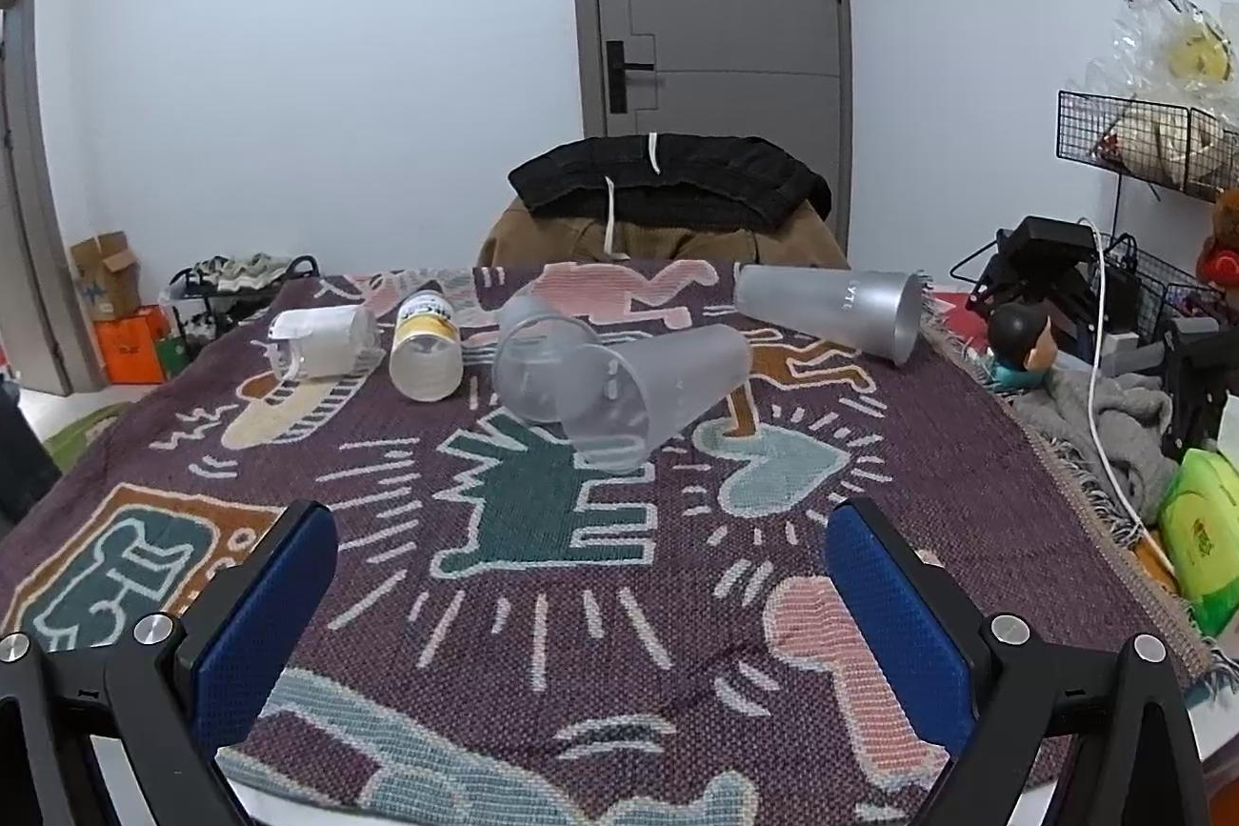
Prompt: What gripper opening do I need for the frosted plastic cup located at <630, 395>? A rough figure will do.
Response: roughly 7 cm

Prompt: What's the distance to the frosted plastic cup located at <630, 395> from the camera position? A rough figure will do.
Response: roughly 37 cm

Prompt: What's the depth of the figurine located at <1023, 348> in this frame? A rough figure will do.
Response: roughly 39 cm

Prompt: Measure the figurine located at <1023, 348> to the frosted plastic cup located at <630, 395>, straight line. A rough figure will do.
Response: roughly 34 cm

